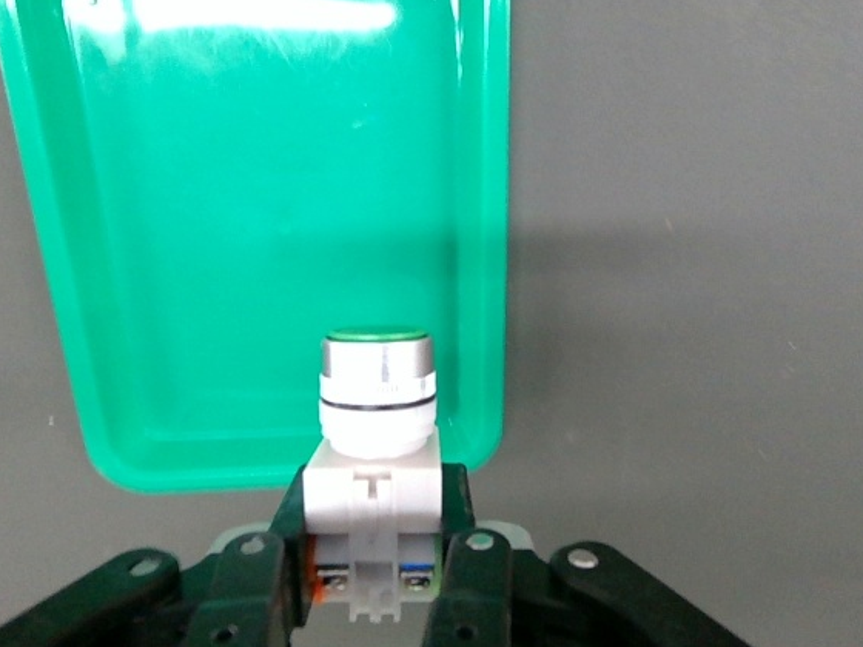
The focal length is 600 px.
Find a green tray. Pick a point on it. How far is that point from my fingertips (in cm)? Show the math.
Where the fingertips would meet: pixel (383, 525), depth ~ 16.4 cm
Green tray: pixel (259, 111), depth ~ 34.4 cm
Forward = object depth - fingertip depth = 34.4 - 16.4 = 18.0 cm
Right of the fingertips ~ -8.3 cm
Down from the fingertips ~ -17.1 cm
Total distance = sqrt(forward**2 + right**2 + down**2) = sqrt(18.0**2 + (-8.3)**2 + (-17.1)**2) = 26.2 cm
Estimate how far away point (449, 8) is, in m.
0.334
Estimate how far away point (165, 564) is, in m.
0.110
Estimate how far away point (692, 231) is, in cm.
38.4
